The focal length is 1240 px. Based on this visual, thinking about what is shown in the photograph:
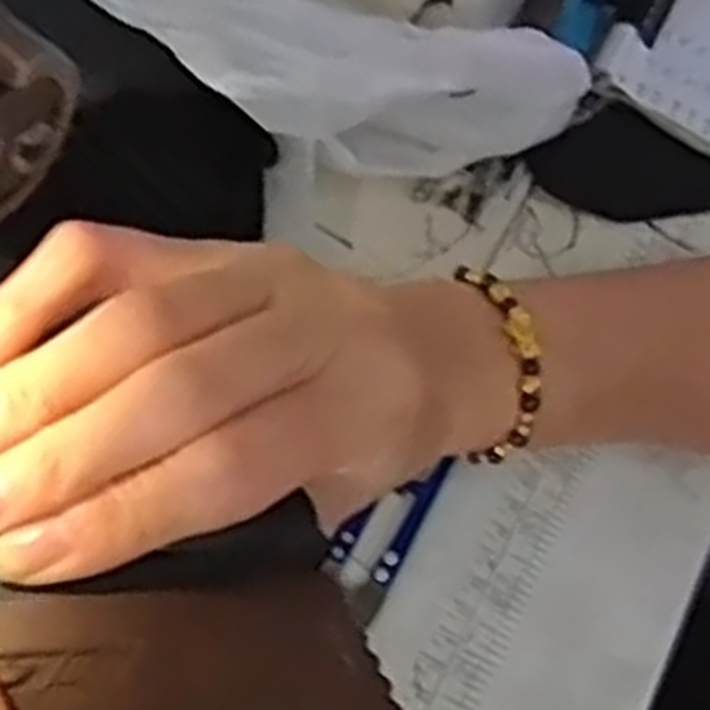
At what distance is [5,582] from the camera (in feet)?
0.749

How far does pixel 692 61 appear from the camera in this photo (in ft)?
1.624

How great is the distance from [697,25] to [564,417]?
24.4cm

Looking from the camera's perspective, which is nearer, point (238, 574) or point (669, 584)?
point (238, 574)

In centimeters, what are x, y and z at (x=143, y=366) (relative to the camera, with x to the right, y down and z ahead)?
(-3.7, 0.2, 22.3)

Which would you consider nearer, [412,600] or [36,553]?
[36,553]

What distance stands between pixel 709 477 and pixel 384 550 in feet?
0.370

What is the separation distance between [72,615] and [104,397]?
0.128ft

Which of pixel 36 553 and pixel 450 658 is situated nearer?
pixel 36 553

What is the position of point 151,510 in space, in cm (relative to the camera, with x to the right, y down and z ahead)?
(-3.5, 2.7, 22.2)

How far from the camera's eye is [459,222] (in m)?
0.474

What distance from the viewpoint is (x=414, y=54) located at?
1.218 feet

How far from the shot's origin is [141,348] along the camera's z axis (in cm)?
22.4

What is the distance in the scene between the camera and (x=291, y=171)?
44.6cm

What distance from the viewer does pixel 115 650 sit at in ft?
0.736

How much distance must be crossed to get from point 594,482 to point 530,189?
0.404 feet

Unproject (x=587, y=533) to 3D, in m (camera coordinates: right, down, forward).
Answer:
(0.078, 0.060, 0.418)

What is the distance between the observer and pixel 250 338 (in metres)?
0.232

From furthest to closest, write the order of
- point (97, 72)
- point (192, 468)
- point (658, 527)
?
point (658, 527) > point (97, 72) > point (192, 468)

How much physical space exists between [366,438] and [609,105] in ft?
0.967

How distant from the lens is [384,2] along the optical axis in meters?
0.410

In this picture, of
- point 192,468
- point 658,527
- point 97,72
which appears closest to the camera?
point 192,468
